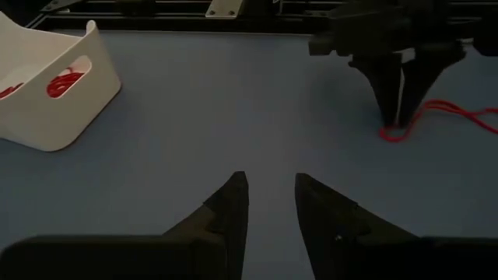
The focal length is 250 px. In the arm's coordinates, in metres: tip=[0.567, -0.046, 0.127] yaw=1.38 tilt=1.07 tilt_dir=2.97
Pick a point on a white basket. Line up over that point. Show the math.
White basket: at (43, 120)
Spot straight below the gripper: (271, 262)
Error right in the picture: about -0.213 m
Error up in the picture: about 0.117 m
Picture right, in the arm's axes = (cos(yaw), sin(yaw)) = (cos(1.38), sin(1.38)) = (0.190, 0.982)
Picture up, in the arm's axes = (-sin(yaw), cos(yaw)) = (-0.982, 0.190)
Move = error right * picture right + error up * picture up = -0.213 * (0.190, 0.982) + 0.117 * (-0.982, 0.190) = (-0.155, -0.187) m
Goal = tip + move = (0.567, -0.046) + (-0.155, -0.187) = (0.412, -0.233) m
Length of the move = sqrt((-0.155)^2 + (-0.187)^2) = 0.243 m
Lined up before the move (within 0.02 m)? 0.243 >= 0.02, so no
